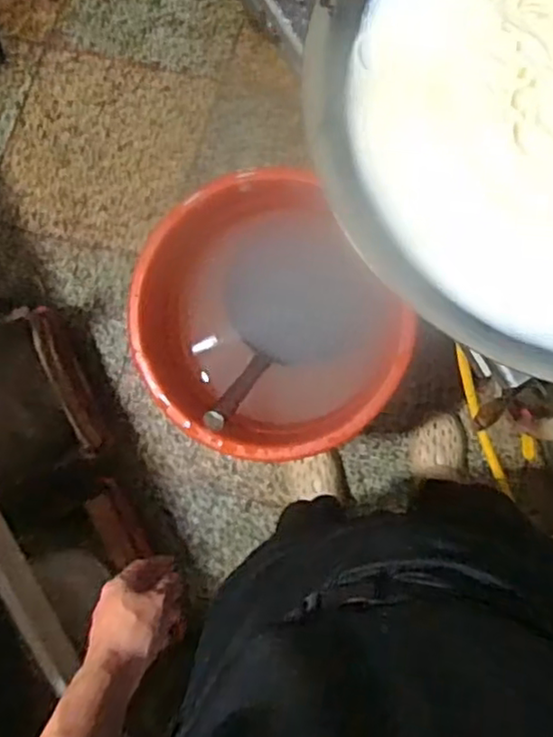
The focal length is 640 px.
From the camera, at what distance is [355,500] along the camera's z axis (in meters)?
1.437

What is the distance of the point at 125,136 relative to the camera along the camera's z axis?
4.927 feet

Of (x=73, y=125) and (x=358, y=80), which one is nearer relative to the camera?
(x=358, y=80)

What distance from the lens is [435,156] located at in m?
0.565

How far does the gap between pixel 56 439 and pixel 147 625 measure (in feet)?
2.489

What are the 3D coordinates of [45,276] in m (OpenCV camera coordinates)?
(-0.524, -0.222, 1.531)

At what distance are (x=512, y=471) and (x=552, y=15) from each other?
102.8 centimetres

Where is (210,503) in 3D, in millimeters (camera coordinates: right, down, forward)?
(-132, 276, 1496)

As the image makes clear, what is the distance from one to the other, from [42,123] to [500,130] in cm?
129.9

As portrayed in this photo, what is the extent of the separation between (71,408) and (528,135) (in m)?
1.059

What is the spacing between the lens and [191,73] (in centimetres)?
148.8

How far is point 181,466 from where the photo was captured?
1.513 m

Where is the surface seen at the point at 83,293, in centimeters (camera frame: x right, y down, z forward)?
(-43.2, -18.3, 151.0)

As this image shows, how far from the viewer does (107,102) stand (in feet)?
4.924

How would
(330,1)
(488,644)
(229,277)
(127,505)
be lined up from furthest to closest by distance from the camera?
(127,505) → (229,277) → (488,644) → (330,1)

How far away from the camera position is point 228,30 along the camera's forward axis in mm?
1461

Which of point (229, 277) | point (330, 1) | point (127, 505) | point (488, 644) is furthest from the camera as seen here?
point (127, 505)

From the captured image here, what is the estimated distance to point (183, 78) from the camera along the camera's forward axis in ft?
4.888

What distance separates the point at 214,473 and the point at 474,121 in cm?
108.2

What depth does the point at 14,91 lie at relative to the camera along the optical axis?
1540 millimetres

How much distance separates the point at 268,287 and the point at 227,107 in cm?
53.8

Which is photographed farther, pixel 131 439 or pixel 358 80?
pixel 131 439
